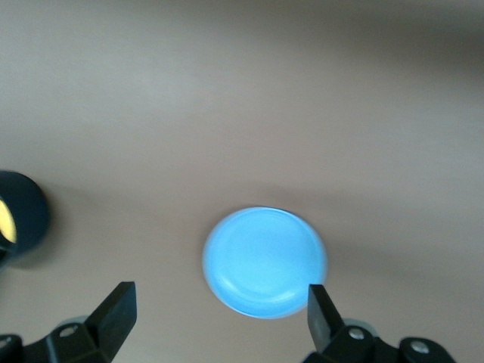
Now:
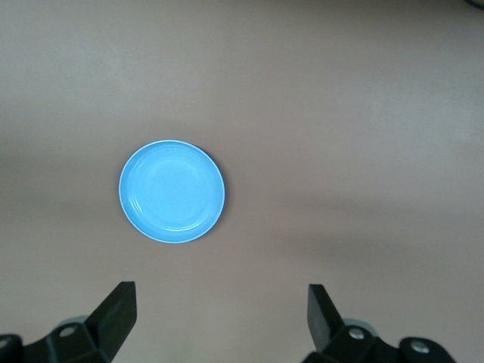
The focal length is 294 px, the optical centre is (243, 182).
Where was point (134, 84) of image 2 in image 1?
[231, 142]
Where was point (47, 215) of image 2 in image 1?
[124, 274]
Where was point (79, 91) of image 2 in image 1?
[171, 147]
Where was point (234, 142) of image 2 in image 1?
[338, 210]
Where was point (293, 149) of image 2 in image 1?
[404, 221]
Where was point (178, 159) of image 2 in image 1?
[274, 225]
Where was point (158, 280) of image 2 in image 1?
[237, 352]
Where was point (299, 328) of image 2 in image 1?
out of view
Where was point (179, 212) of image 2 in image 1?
[269, 282]
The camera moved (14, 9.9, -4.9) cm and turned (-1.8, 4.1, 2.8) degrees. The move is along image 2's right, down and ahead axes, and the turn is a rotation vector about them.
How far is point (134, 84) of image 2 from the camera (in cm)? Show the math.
In image 1: (231, 142)
Lens distortion: small
Without the rotation = (231, 142) rotated by (1.8, -4.1, -2.8) degrees = (208, 133)
Parallax in x = 208 − 134 = 74 px
Pixels from centre = 208 − 243 = -35 px
Depth = (focal length × move right − pixels from centre × move ahead) / parallax = (294 × 14 − (-35) × (-4.9)) / 74 = (4116 − 171.5) / 74 = 3944.5 / 74 = 53.3 cm
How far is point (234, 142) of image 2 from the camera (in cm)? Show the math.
In image 1: (338, 210)
Lens distortion: small
Without the rotation = (338, 210) rotated by (1.8, -4.1, -2.8) degrees = (316, 196)
Parallax in x = 316 − 234 = 82 px
Pixels from centre = 316 − 243 = 73 px
Depth = (focal length × move right − pixels from centre × move ahead) / parallax = (294 × 14 − 73 × (-4.9)) / 82 = (4116 − (-357.7)) / 82 = 4473.7 / 82 = 54.6 cm
